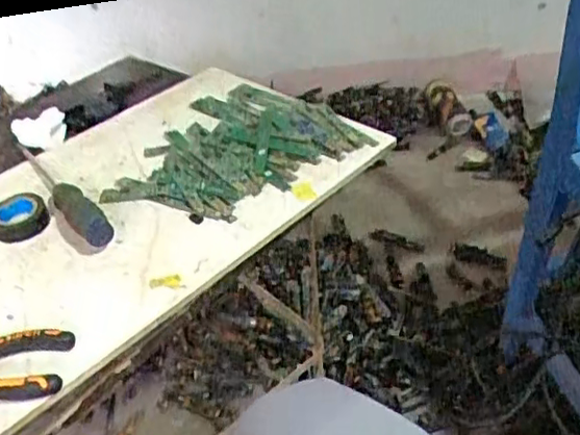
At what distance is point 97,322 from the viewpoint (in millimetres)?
533

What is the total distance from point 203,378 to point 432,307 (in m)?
0.371

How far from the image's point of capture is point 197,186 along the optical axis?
0.645m

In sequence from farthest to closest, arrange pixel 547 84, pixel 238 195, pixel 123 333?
1. pixel 547 84
2. pixel 238 195
3. pixel 123 333

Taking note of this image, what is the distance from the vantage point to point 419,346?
39.10 inches

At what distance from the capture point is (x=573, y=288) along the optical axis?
2.098ft

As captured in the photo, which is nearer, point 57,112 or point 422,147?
point 57,112

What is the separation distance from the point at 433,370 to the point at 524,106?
0.526 meters

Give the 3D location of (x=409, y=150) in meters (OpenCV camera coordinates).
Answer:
(0.220, -0.123, 1.205)

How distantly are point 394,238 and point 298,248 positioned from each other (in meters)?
0.183

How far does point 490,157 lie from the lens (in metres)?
1.221

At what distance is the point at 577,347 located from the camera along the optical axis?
0.636 meters

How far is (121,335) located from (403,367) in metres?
0.552

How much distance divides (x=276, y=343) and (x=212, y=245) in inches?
17.79

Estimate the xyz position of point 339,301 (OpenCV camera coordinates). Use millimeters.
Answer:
(80, 133, 1045)

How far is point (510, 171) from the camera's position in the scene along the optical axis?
3.960 feet

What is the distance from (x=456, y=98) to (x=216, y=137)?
676 mm

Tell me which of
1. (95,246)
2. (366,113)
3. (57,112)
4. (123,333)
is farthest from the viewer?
(366,113)

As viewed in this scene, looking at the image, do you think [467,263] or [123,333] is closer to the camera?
[123,333]

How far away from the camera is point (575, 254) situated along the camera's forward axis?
2.082 feet

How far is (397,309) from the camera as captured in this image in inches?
40.49

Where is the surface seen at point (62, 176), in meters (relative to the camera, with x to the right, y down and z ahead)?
(-0.235, -0.043, 0.688)

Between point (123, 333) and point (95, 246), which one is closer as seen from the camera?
point (123, 333)
